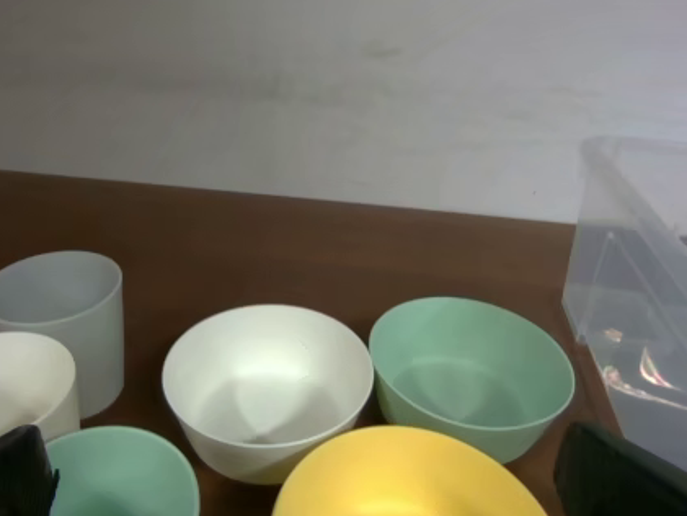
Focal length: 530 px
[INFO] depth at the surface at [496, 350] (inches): 14.5
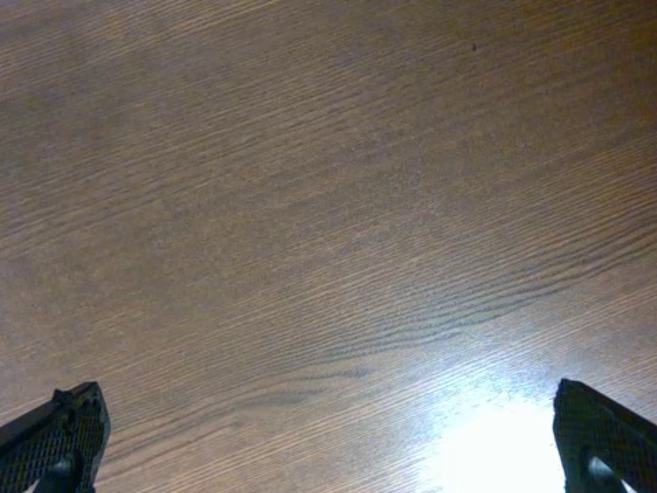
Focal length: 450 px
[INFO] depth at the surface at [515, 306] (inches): 13.2
